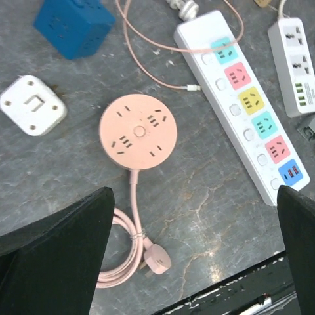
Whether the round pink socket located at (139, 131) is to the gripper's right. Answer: No
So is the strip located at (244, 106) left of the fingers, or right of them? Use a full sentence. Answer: To grasp the strip located at (244, 106), the jaws have to slide right.
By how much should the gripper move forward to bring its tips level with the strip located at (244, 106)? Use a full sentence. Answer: Depth-wise, along the approach, the strip located at (244, 106) lies in front of the fingers by 24.5 centimeters.
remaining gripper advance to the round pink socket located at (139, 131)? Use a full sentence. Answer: Along the gripper's pointing direction, the round pink socket located at (139, 131) lies ahead of the fingertips by 18.3 centimeters.
